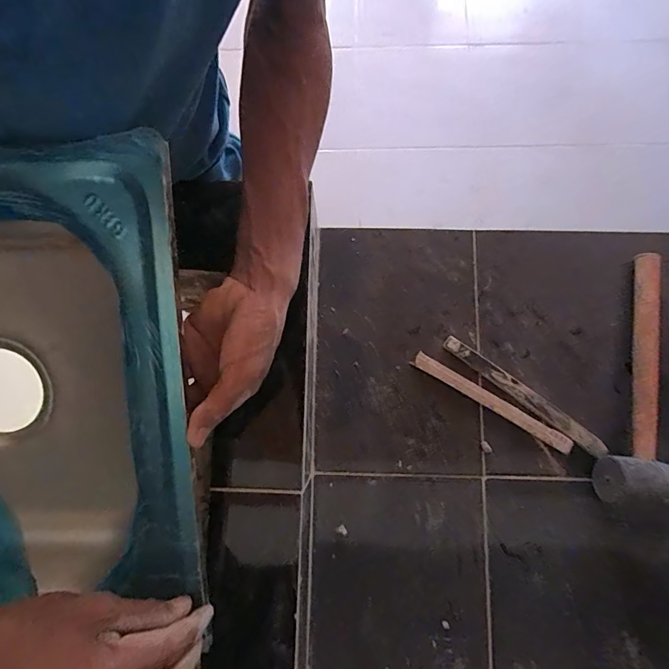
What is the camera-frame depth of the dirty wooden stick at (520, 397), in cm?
46.8
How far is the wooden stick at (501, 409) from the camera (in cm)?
46.8
